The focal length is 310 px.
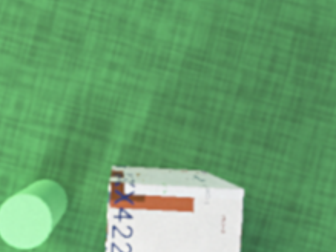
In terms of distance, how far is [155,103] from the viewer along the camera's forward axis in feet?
0.957

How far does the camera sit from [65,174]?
276mm

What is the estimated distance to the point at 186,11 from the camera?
29.8cm

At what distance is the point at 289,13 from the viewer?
314mm

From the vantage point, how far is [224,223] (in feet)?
0.662
